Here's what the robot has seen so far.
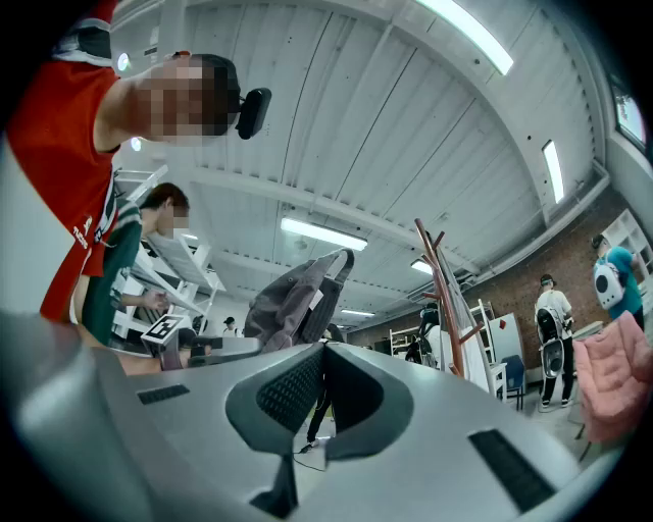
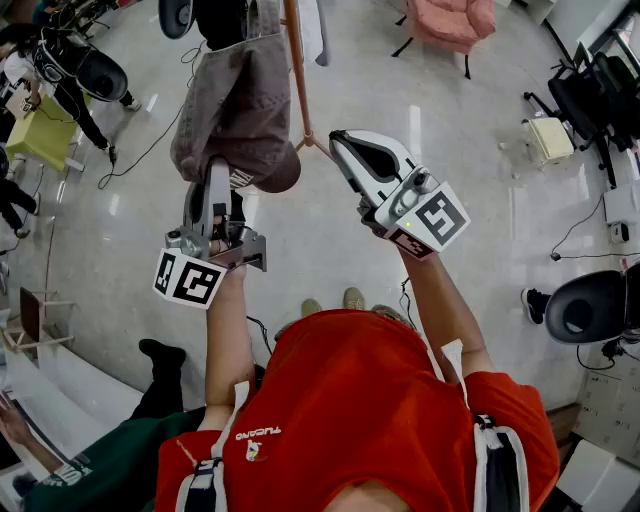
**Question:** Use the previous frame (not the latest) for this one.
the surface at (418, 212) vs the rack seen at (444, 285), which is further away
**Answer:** The surface at (418, 212)

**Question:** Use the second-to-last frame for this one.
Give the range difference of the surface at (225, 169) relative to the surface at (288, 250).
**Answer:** -133 cm

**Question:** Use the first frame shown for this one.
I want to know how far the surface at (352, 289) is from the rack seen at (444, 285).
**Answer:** 343 cm

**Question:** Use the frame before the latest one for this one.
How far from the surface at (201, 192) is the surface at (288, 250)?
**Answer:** 181 cm

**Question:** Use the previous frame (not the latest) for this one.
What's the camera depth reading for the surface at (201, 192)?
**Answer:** 187 cm

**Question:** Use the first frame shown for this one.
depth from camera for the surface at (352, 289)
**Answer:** 386 cm

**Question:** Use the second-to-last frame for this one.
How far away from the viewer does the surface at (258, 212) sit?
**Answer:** 221 cm

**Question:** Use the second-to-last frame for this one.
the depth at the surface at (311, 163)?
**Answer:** 158 cm

